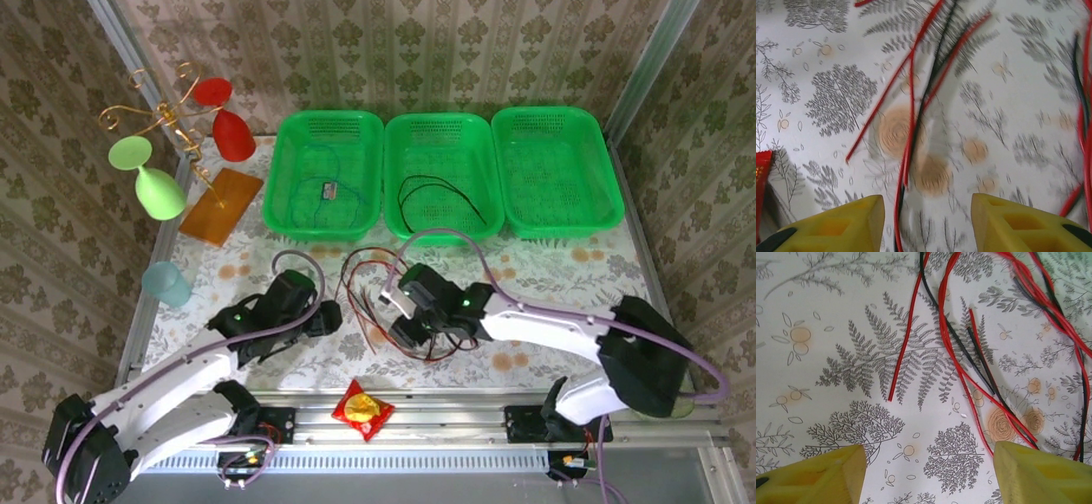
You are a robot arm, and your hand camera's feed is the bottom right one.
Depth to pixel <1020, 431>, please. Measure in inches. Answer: About 8.3 in
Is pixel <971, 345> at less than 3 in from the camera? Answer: No
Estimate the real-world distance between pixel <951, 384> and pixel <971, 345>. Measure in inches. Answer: About 1.7 in
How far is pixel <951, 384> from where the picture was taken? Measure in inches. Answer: About 7.3 in
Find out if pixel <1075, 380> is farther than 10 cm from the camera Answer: Yes
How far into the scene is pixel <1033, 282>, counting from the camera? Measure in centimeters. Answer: About 21.9 cm
